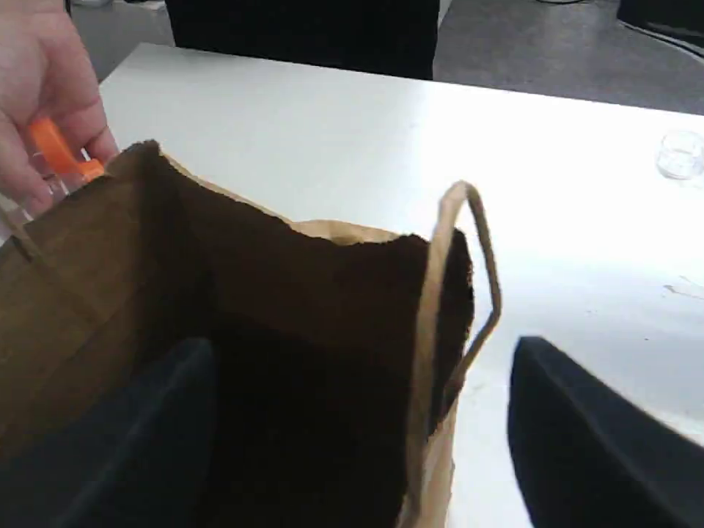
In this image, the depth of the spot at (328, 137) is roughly 70.2 centimeters.
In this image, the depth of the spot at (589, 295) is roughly 54.0 centimeters.
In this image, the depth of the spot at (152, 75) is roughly 80.8 centimeters.
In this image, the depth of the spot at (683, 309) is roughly 52.4 centimeters.
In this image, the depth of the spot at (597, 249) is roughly 56.9 centimeters.
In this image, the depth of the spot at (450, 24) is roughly 238.6 centimeters.
